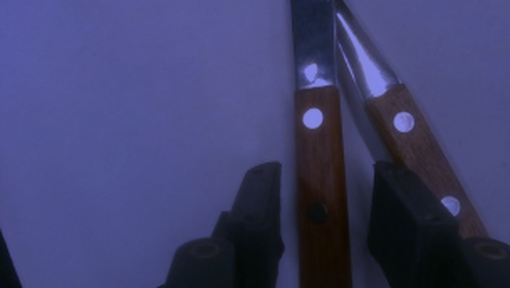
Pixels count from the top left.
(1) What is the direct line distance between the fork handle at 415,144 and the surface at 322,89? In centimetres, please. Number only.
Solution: 3.1
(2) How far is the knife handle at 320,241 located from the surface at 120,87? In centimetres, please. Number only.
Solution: 8.4
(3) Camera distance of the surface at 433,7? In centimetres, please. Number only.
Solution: 11.7
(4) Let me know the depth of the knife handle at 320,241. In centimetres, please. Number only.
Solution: 10.0
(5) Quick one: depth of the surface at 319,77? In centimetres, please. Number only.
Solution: 10.9
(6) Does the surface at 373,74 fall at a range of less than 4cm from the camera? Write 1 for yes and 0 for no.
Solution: 0
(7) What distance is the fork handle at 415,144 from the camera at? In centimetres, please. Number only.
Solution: 9.9
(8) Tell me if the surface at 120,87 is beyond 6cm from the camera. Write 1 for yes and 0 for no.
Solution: 1
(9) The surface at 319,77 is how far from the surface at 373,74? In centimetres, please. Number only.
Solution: 1.6
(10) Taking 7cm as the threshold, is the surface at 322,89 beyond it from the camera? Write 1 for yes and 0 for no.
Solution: 1
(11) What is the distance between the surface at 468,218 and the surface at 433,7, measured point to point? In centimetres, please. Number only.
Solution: 7.0
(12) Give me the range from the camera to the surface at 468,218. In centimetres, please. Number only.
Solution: 9.4
